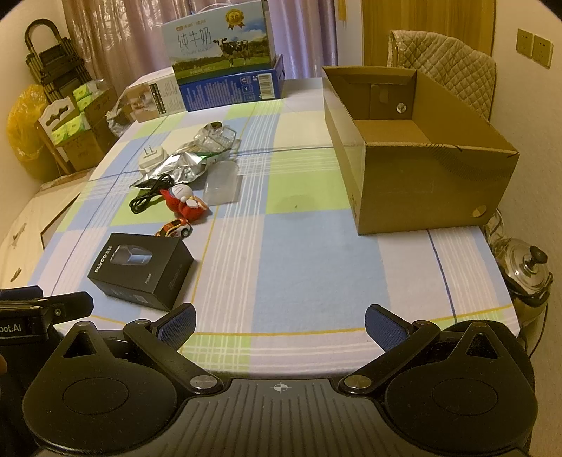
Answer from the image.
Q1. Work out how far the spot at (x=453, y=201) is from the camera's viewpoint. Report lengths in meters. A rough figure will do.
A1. 0.27

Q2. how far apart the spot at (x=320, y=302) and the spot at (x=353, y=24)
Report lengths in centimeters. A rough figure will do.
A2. 100

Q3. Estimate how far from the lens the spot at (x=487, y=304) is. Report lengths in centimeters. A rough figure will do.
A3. 23

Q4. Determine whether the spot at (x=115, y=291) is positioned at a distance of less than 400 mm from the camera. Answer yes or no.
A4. yes

